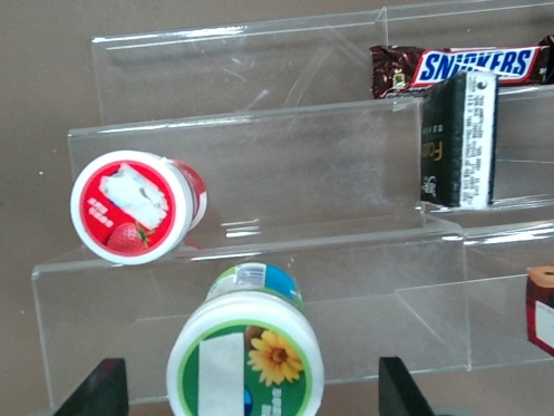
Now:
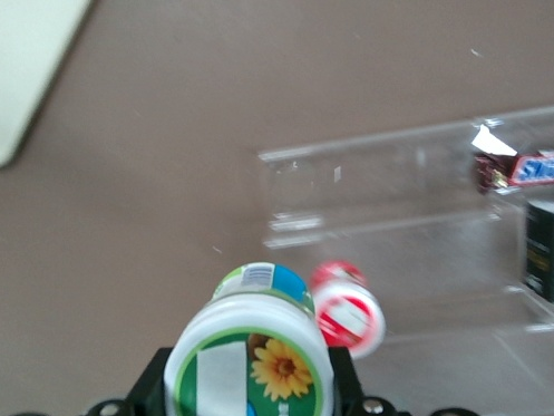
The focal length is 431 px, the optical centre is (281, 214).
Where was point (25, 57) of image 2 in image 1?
out of view
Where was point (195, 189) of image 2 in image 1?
[5, 79]
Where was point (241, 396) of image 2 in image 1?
moved
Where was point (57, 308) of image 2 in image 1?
out of view
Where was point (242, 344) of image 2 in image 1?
moved
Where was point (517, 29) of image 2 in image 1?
out of view
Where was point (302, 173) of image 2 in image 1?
[152, 67]
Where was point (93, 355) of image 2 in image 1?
out of view
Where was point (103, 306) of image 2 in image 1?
out of view
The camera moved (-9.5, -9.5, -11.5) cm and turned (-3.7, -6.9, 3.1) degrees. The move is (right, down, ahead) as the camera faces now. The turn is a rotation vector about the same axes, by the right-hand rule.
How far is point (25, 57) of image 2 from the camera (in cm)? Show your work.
Match in image 1: out of view, so can't triangulate
Depth ≈ 47.3 cm
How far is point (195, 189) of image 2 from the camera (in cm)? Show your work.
Match in image 1: (5, 79)
Lens distortion: small
Corrected for the turn = (5, 79) rotated by (3.7, 6.9, -3.1) degrees = (61, 71)
Shift in x = 61 − 195 = -134 px
Pixels from centre = 61 − 281 = -220 px
Depth = (focal length × move right − pixels from centre × move ahead) / shift = (431 × (-9.5) − (-220) × (-11.5)) / (-134) = (-4094.5 − 2530) / (-134) = -6624.5 / (-134) = 49.4 cm
